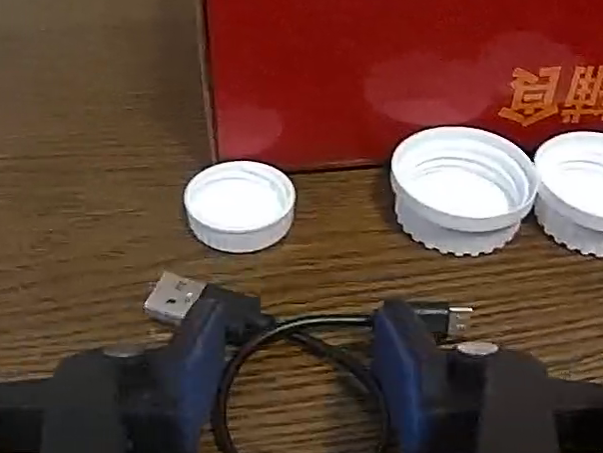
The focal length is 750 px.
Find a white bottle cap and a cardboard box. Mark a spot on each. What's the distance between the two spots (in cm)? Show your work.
White bottle cap: pixel (239, 203), depth: about 20.4 cm
Cardboard box: pixel (338, 54), depth: about 20.1 cm
Offset across the image: about 4.9 cm
Depth offset = 20.4 - 20.1 = 0.3 cm
Distance = sqrt(offset across the image^2 + depth offset^2) = sqrt(4.9^2 + 0.3^2) = 4.9 cm
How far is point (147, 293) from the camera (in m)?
0.187
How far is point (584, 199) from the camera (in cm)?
19.8
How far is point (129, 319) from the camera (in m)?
0.180
